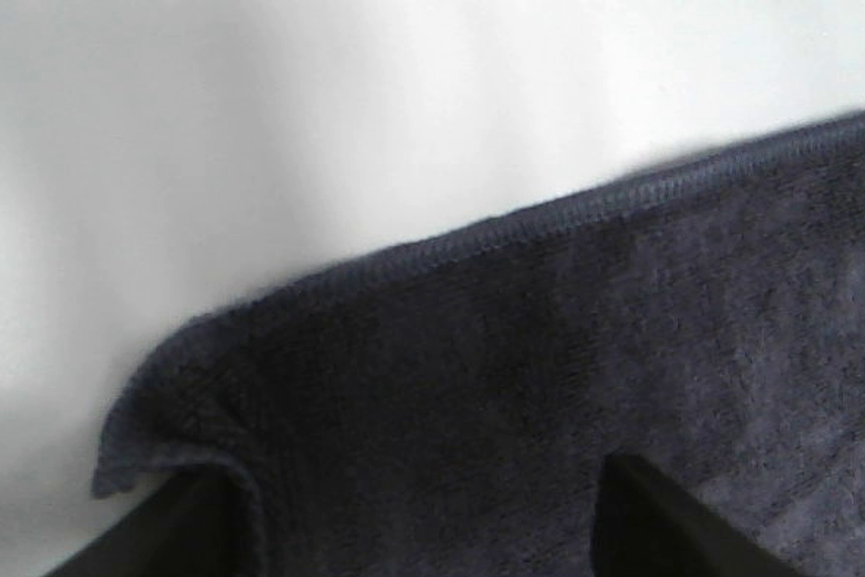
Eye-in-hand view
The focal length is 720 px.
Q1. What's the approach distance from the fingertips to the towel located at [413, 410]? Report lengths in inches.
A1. 0.5 in

